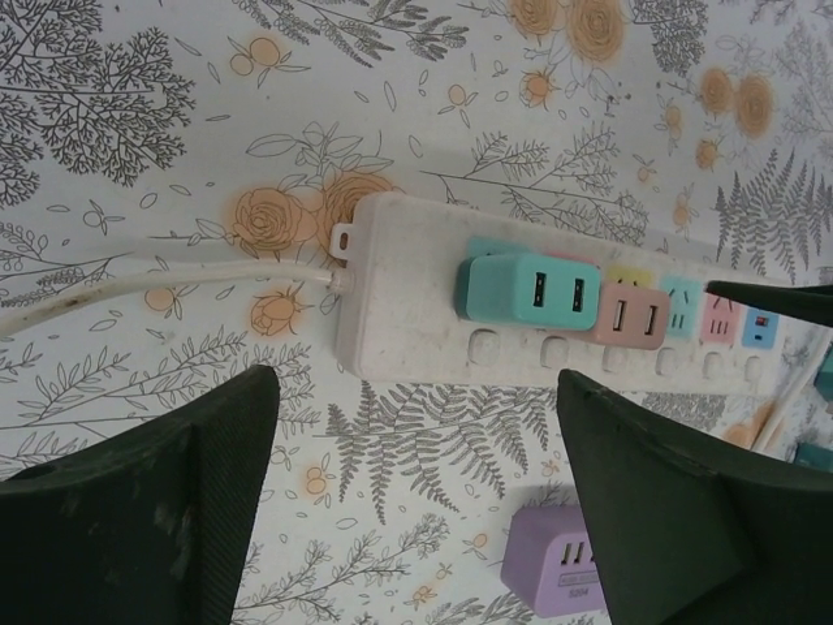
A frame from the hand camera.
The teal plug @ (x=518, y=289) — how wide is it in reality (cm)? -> 2.6cm
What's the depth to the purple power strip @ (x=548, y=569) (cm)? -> 26.9cm
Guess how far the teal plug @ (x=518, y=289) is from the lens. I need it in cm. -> 18.1cm
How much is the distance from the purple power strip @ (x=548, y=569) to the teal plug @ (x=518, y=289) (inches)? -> 6.8in
